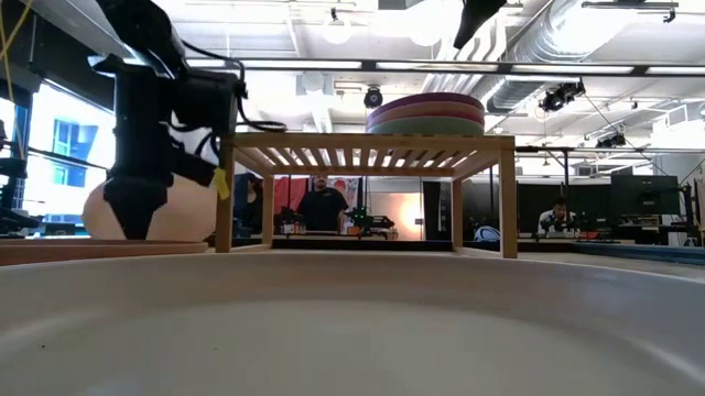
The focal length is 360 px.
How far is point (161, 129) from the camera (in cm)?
41.1
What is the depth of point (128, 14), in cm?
38.5
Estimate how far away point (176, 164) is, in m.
0.419
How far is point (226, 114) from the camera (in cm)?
40.6
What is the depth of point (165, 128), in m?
0.417
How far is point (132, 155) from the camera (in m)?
0.399
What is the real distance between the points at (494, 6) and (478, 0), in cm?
2.2
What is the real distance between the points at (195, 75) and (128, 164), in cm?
12.6
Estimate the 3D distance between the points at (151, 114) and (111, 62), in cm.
6.9
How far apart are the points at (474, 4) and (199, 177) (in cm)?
41.1
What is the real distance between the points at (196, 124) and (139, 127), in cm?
5.8
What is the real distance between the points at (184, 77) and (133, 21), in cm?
7.3
